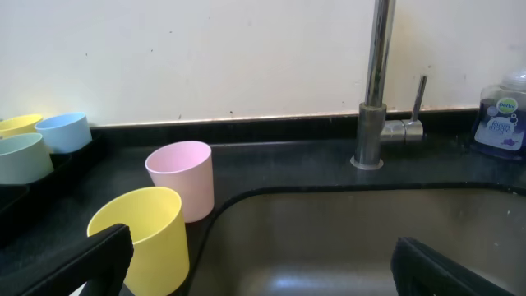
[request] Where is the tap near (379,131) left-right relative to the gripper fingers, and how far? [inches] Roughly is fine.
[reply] right: 6
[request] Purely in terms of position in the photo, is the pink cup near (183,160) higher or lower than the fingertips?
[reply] Higher
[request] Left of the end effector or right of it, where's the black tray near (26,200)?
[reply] left
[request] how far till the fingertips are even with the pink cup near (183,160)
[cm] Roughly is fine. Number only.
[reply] 23
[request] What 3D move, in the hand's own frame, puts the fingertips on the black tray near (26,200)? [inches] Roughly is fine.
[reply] left: 12; down: 6; forward: 8
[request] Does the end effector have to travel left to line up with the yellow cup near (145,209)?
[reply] Yes
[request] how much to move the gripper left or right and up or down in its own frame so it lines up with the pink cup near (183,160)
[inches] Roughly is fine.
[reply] left: 4; down: 4
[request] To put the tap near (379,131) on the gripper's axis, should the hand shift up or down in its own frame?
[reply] down
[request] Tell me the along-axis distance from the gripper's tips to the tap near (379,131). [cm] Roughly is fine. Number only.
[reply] 28
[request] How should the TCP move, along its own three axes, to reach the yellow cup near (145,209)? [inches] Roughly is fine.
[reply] left: 5; down: 4; forward: 5
